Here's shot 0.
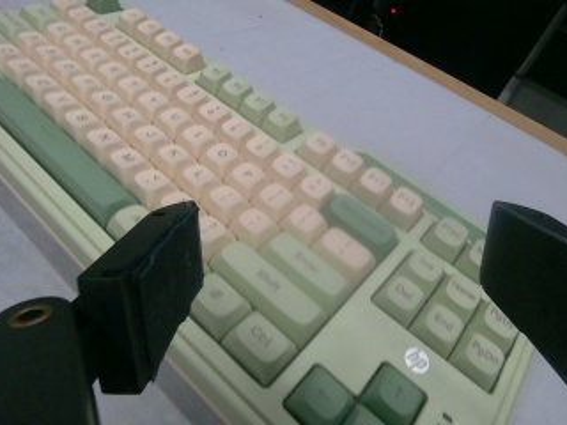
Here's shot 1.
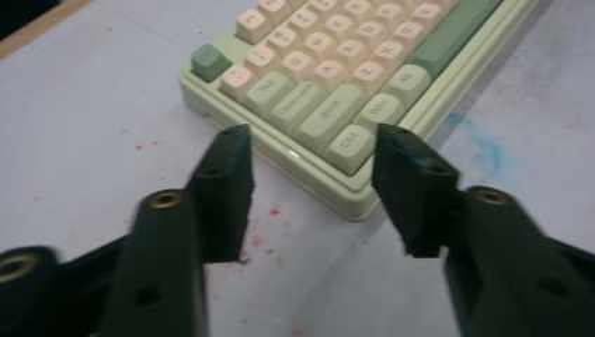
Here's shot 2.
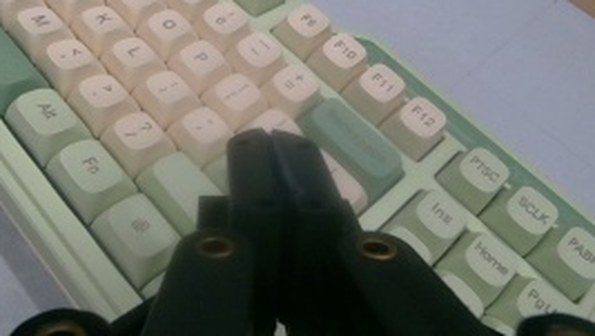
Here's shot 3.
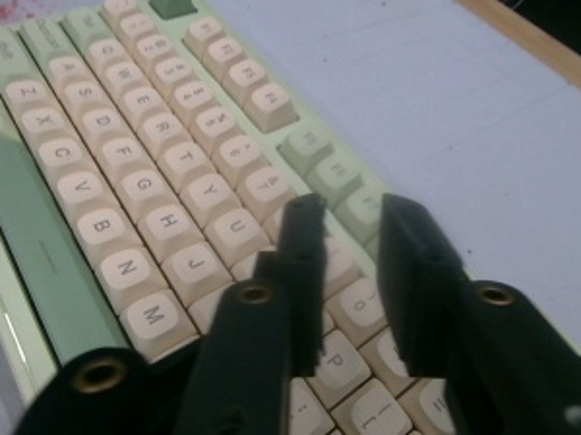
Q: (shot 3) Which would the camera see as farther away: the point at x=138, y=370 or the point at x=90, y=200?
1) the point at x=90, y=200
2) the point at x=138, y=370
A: 1) the point at x=90, y=200
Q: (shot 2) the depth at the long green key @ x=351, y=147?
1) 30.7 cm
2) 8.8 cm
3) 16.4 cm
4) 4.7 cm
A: 3) 16.4 cm
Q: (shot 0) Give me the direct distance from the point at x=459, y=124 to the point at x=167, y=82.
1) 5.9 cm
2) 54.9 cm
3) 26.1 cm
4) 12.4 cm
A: 3) 26.1 cm
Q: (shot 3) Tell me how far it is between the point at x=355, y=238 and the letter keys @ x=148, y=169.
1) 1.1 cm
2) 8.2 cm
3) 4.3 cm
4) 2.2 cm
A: 2) 8.2 cm
